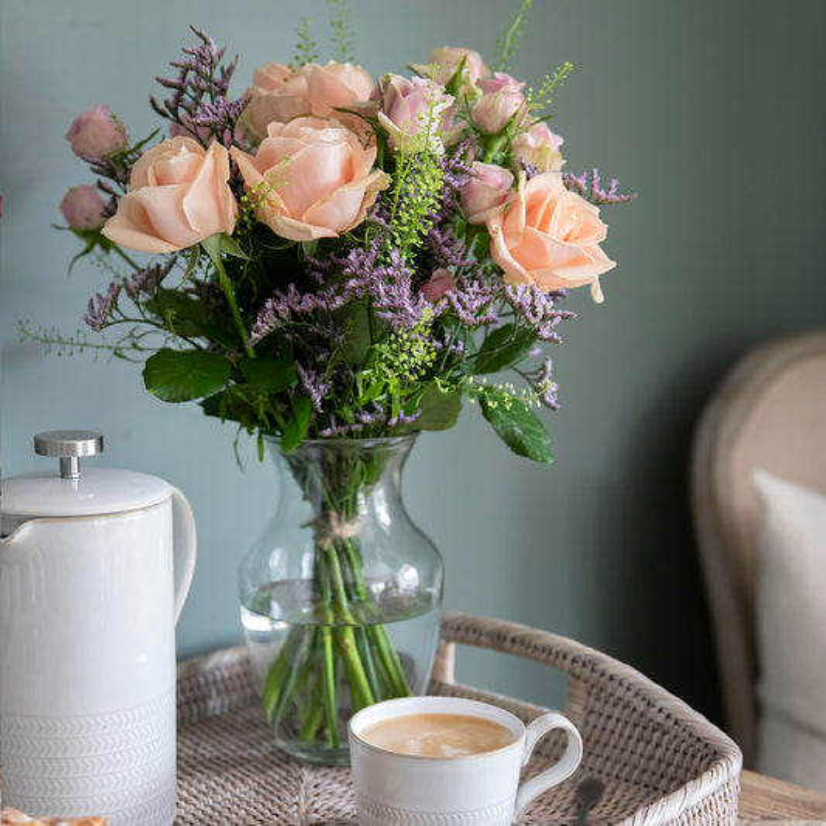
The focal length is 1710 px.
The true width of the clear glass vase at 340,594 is 13 centimeters.
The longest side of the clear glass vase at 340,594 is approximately 20 centimeters.
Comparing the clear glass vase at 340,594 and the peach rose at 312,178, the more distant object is the clear glass vase.
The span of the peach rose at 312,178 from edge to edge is 8 centimeters.
